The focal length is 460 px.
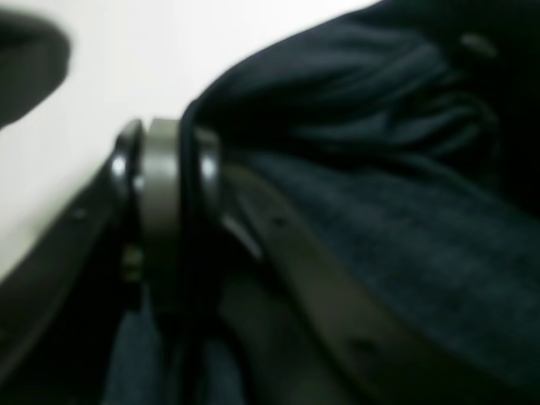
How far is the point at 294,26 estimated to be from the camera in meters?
0.193

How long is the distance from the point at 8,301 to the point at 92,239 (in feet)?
0.062

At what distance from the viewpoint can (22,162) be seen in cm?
23.6

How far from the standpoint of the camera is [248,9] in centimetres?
20.2

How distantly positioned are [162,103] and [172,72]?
16 millimetres

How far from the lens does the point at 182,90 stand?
0.206 metres

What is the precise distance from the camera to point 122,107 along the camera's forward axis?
218 mm

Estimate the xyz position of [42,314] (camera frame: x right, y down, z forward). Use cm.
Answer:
(-3.1, 1.5, 5.8)

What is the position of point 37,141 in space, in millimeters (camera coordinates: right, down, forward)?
(-129, -34, 235)

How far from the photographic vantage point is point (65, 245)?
0.074 m

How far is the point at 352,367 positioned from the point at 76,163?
200 mm

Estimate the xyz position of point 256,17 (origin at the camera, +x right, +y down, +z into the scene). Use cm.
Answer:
(-0.7, -8.1, 20.0)

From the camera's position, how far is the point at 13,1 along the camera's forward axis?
0.890 ft

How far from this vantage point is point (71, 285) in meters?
0.065

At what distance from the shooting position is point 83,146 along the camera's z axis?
0.221 m
